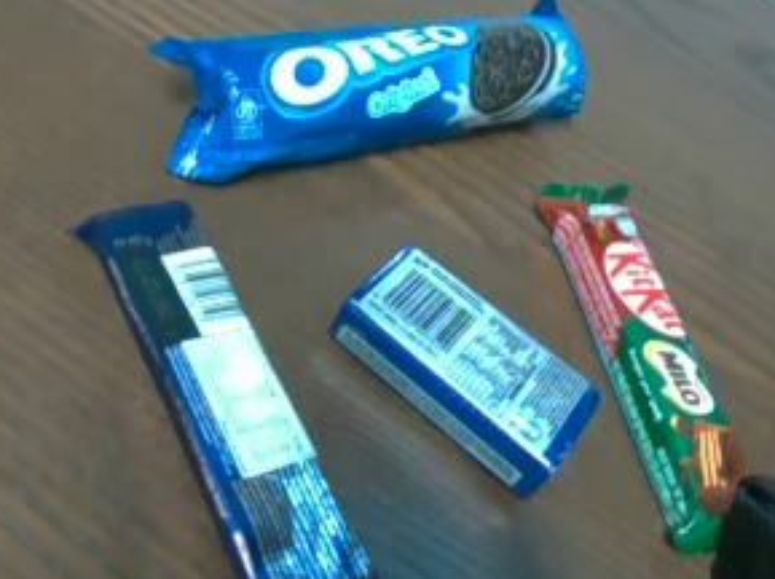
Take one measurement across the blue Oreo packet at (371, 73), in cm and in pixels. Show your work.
True size ≈ 4.4 cm
Edges: (366, 28), (380, 148)
Size in the image = √((380 − 366)² + (148 − 28)²) = 121 px
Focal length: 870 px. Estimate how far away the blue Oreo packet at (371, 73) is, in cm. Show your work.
Depth = focal length × true size / size in the image = 870 × 4.4 / 121 = 31.6 cm
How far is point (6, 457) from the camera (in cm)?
22.2
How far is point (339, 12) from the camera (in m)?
0.395
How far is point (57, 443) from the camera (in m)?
0.228
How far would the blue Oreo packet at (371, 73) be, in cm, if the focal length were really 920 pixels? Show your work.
Depth = focal length × true size / size in the image = 920 × 4.4 / 121 = 33.5 cm
